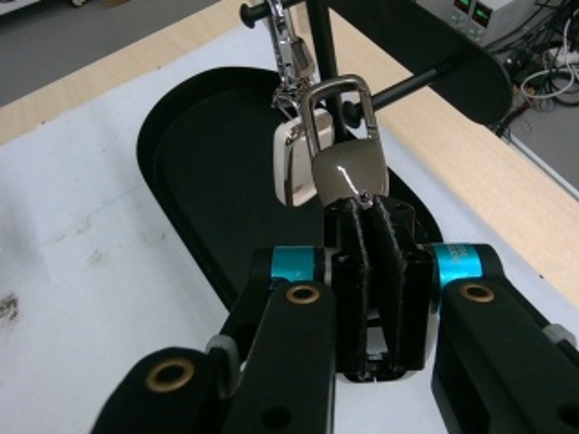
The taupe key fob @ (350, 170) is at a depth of 8.9 cm.
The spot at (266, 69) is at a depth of 36.8 cm.
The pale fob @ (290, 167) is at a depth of 21.5 cm.
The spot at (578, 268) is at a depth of 28.0 cm.
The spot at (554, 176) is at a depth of 98.3 cm.
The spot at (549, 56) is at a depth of 114.0 cm.
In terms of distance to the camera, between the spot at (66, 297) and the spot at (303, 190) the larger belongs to the spot at (66, 297).
